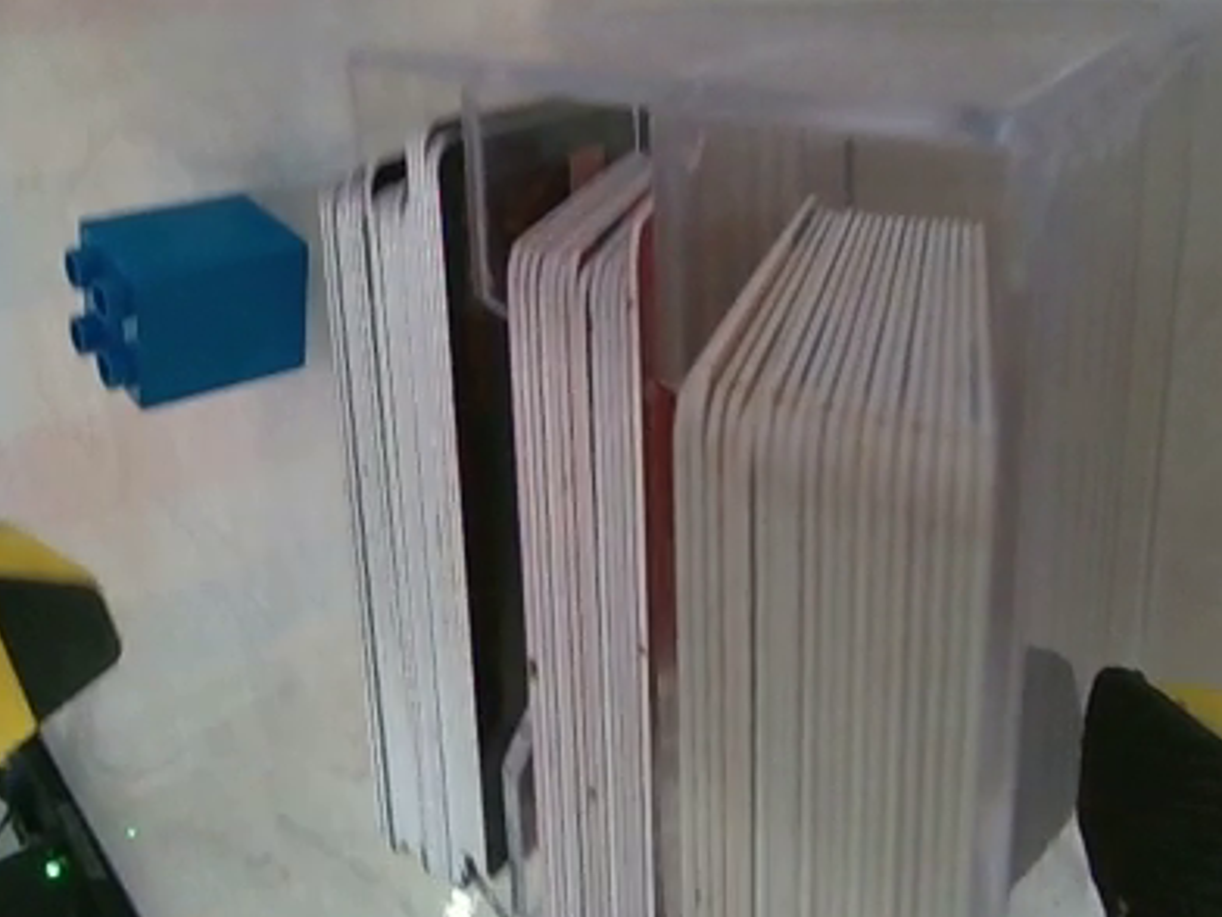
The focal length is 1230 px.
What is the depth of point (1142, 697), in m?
0.084
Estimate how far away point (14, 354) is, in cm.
48.3
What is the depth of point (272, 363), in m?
0.269
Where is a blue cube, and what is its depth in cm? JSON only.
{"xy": [194, 288], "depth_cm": 24.9}
